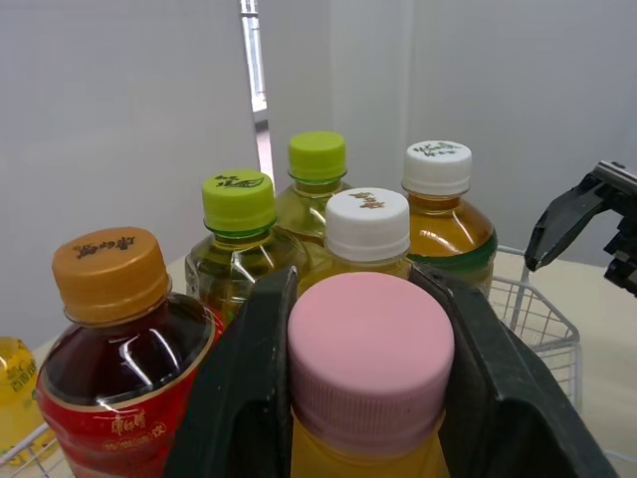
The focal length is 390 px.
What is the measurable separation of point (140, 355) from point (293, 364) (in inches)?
2.86

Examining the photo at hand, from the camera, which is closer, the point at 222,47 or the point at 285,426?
the point at 285,426

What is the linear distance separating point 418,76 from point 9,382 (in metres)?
0.780

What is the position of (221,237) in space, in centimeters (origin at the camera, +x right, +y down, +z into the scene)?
(-4.2, -0.1, 16.9)

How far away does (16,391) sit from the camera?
0.322 metres

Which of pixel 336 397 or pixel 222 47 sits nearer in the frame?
pixel 336 397

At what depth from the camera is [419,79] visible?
2.545ft

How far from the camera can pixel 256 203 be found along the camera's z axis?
16.0cm

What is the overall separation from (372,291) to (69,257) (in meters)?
0.089

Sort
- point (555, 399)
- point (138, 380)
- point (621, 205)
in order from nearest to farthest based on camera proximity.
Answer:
point (555, 399)
point (138, 380)
point (621, 205)

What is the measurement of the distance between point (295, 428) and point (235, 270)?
0.101 meters

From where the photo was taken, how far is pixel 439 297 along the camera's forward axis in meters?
0.081

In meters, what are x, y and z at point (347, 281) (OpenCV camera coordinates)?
(0.006, 0.009, 0.083)

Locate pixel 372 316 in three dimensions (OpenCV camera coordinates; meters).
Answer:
(0.010, 0.014, 0.073)

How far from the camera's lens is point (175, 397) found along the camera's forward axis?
12.0 centimetres

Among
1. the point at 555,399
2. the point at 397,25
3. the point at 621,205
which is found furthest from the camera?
the point at 397,25

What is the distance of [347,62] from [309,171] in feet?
2.238

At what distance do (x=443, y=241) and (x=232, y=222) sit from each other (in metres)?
0.094

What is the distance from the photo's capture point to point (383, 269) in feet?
0.401

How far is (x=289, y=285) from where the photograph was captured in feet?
0.273

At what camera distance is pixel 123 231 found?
0.127 meters

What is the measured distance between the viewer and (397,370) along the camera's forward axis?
6.3cm

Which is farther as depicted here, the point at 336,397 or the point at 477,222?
the point at 477,222
